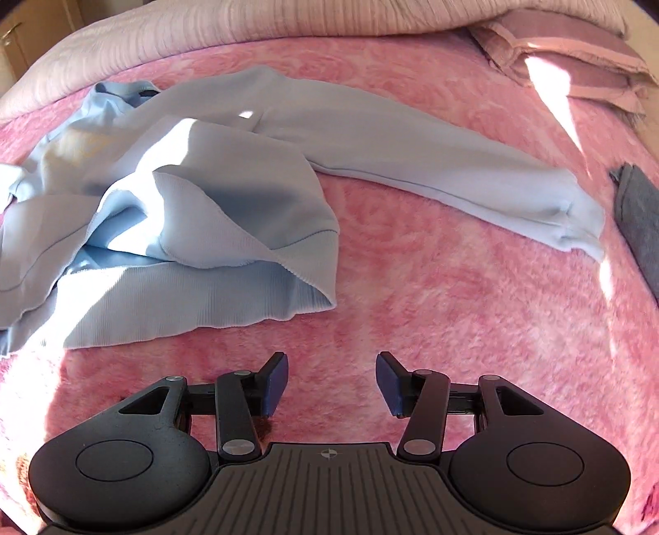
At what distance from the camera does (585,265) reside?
20.7 cm

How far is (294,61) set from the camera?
15.13 inches

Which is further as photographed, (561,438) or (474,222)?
(474,222)

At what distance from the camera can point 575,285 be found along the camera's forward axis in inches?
7.78

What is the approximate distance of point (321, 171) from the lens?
0.834 feet

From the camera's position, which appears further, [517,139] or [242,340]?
[517,139]

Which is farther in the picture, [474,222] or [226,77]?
[226,77]

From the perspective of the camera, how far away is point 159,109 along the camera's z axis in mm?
325

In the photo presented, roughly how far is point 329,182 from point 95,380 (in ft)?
0.791

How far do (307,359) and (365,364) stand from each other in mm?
34

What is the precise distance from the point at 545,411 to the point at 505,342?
13.0cm

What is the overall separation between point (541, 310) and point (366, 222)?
0.151 m

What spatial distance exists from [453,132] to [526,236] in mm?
153

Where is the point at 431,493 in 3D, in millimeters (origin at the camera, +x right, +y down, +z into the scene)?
(18, 37, 43)

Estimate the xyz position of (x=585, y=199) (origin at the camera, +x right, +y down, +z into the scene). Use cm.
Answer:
(29.3, -10.2, 24.8)

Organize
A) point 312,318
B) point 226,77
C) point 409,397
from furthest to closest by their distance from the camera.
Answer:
point 226,77
point 312,318
point 409,397

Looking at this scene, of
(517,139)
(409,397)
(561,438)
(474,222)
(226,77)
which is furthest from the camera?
(226,77)

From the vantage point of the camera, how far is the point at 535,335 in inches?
7.04

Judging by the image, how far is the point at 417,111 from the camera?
1.023 feet

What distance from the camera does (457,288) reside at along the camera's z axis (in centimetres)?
19.9

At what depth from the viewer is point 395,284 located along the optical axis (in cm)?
20.1

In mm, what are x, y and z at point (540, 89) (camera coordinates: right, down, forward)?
(404, -380, 388)

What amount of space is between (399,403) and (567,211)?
28.7 centimetres
